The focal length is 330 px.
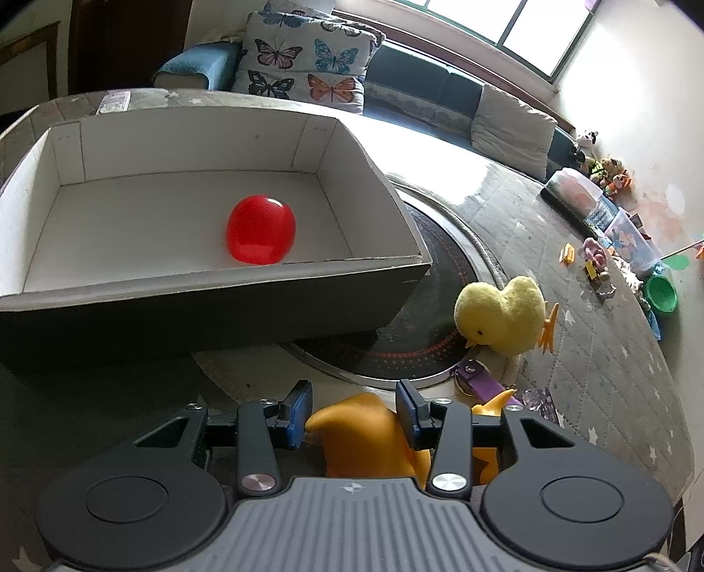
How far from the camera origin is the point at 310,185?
11.66 inches

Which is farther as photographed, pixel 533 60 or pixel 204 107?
pixel 533 60

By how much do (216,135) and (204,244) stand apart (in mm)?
106

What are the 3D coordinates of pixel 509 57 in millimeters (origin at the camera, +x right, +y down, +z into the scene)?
(1153, -1866, 1686)

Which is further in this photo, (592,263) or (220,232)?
(592,263)

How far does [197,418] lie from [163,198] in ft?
0.72

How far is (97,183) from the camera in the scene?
20.9 cm

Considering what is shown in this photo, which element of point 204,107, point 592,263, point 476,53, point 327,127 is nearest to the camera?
point 204,107

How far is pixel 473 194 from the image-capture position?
424 mm

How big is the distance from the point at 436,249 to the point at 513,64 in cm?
252.2

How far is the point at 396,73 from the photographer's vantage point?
140.0 cm

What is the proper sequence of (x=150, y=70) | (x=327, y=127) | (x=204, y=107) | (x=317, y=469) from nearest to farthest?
(x=317, y=469), (x=204, y=107), (x=327, y=127), (x=150, y=70)

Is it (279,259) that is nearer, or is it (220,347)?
(220,347)

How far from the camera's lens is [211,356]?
7.00 inches

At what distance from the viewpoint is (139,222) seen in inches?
8.09

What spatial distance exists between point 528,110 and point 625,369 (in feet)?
6.11

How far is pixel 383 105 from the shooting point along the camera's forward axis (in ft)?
4.95

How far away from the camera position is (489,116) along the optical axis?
1.55 m

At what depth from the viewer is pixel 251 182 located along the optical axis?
27.1 cm

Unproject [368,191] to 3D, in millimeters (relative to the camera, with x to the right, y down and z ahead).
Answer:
(10, -88, 234)

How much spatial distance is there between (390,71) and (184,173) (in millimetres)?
1642

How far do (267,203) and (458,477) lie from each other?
0.21 meters

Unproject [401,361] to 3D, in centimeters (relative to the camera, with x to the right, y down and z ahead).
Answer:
(3.3, 3.7, 22.5)
